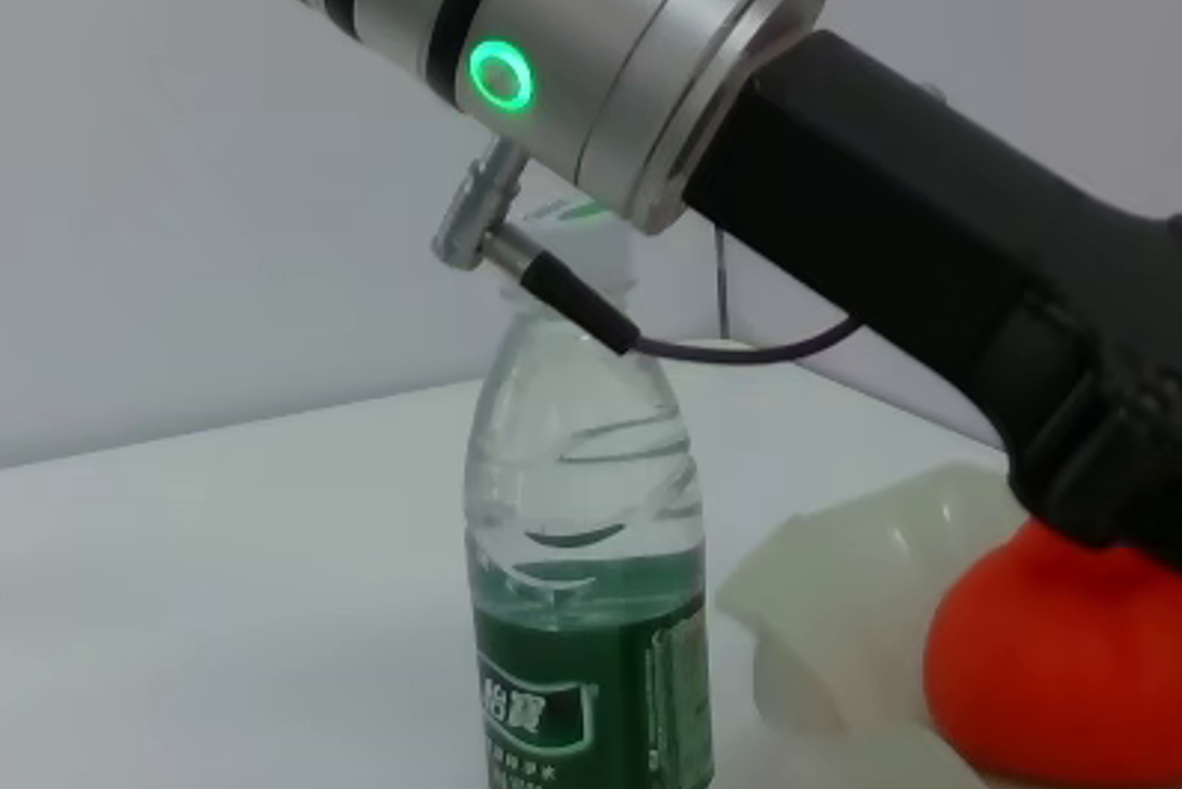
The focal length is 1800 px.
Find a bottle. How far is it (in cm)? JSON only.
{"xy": [582, 477], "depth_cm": 42.5}
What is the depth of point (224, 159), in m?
0.87
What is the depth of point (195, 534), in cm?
75.2
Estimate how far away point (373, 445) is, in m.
0.85
